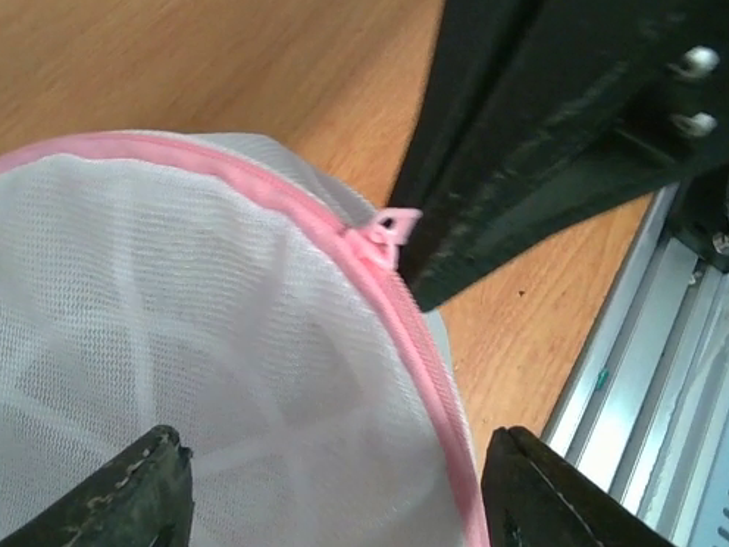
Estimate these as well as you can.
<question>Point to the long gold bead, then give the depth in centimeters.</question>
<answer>I can't find the long gold bead in this picture.</answer>
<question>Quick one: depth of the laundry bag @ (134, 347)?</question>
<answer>13.9 cm</answer>
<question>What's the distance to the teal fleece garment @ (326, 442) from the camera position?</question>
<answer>The camera can't see the teal fleece garment from here.</answer>
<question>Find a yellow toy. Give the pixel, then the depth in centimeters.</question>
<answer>I don't see any yellow toy in this image.</answer>
